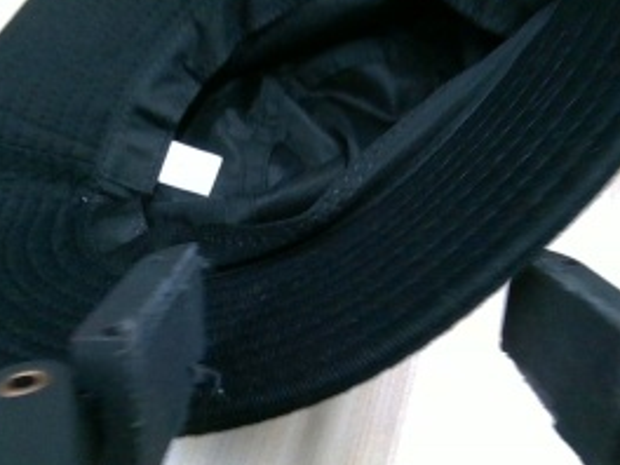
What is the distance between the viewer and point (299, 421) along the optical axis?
7.99 inches

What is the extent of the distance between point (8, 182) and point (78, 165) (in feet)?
0.101

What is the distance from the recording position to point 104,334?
0.069 meters

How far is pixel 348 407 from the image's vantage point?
0.203 metres

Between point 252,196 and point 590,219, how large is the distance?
15.9cm

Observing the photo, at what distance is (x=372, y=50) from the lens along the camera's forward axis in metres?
0.274

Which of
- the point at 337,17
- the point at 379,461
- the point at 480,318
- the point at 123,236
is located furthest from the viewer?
the point at 337,17

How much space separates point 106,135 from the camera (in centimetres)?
24.9

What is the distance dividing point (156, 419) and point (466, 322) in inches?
6.58

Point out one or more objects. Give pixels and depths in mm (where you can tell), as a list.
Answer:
- small white label (191, 167): 267 mm
- stitched brim (306, 318)

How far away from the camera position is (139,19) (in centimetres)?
25.7

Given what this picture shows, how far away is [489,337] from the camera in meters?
0.212

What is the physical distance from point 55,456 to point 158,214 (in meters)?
0.208

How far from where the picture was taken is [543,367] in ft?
0.296

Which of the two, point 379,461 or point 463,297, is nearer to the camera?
point 463,297

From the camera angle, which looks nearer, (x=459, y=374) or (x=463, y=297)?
(x=463, y=297)

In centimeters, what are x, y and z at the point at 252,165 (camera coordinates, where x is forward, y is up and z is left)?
(26.4, 3.4, 2.9)

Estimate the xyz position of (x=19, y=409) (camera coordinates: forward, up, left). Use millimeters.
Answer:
(60, -21, 35)
